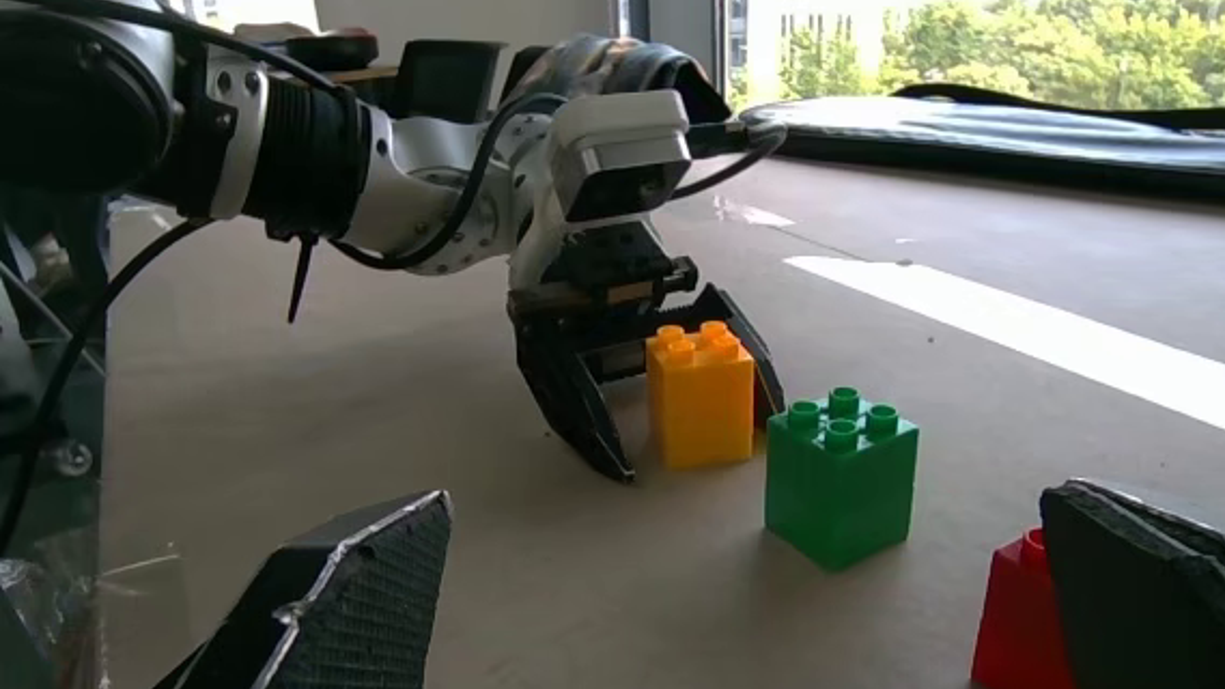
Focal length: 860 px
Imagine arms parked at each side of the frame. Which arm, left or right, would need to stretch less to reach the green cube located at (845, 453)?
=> right
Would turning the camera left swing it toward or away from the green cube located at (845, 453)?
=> away from
